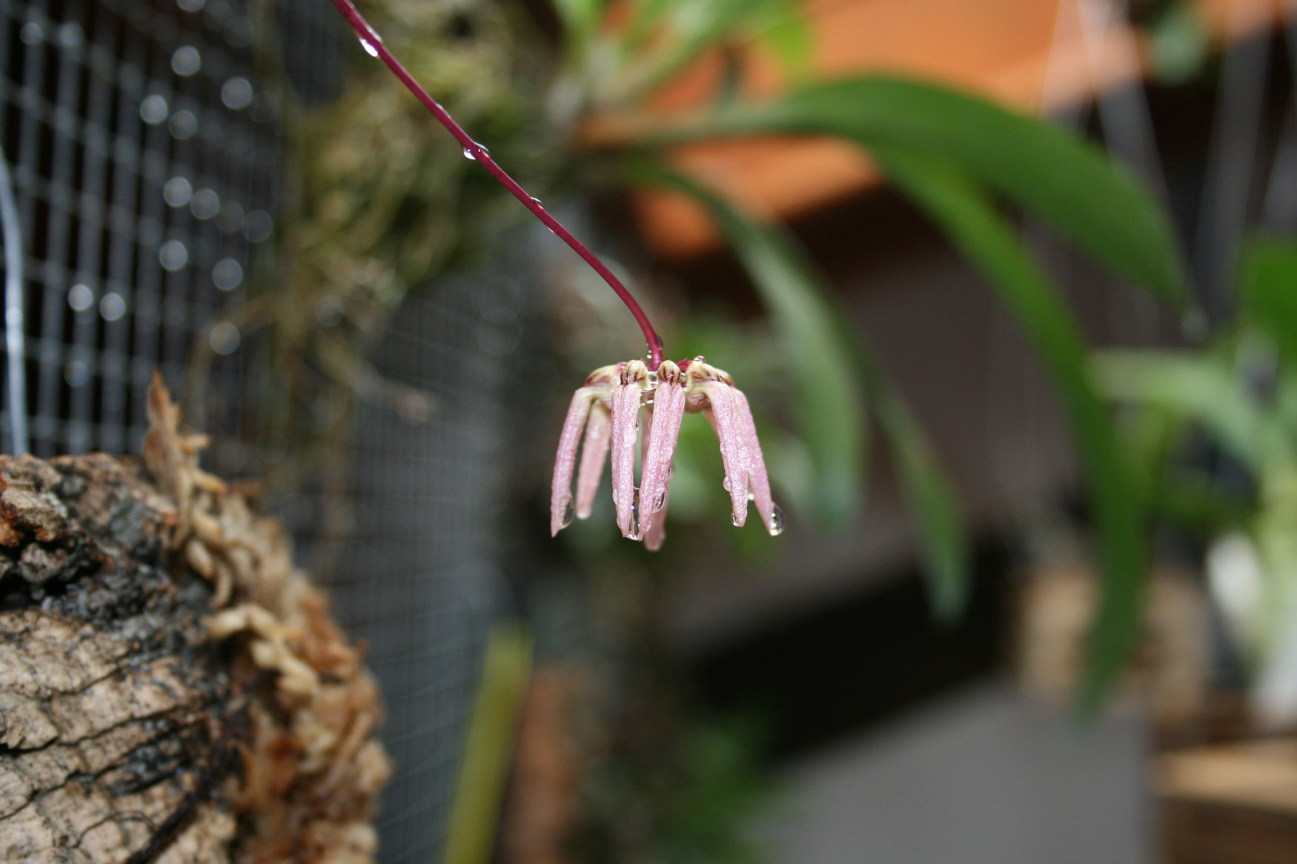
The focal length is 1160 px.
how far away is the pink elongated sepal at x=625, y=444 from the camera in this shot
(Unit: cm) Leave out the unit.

11.8

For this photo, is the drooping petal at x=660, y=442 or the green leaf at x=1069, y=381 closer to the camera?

drooping petal

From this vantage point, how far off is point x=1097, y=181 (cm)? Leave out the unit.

22.9

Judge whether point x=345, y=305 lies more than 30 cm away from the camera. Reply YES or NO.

NO

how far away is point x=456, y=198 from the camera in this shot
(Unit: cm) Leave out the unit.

25.2

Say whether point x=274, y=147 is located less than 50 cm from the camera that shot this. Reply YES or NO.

YES

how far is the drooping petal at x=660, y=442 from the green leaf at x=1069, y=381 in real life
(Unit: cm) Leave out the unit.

16.4

